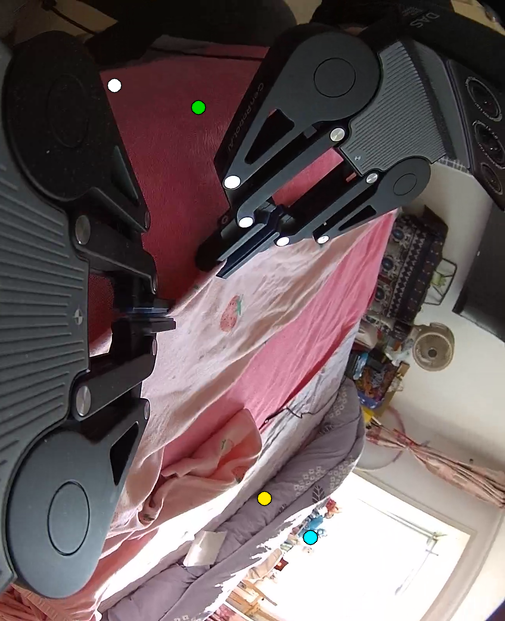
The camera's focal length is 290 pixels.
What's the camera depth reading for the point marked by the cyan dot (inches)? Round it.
The point marked by the cyan dot lies at roughly 89 inches from the camera.
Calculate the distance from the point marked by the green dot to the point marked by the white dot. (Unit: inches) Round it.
The point marked by the white dot lies at a distance from the point marked by the green dot of about 2 inches.
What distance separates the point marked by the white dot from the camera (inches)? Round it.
The range from the camera to the point marked by the white dot is 4 inches.
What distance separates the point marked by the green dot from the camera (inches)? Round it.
The scene depth at the point marked by the green dot is 5 inches.
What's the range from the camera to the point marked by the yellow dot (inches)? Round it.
Relative to the camera, the point marked by the yellow dot sits at a depth of 34 inches.
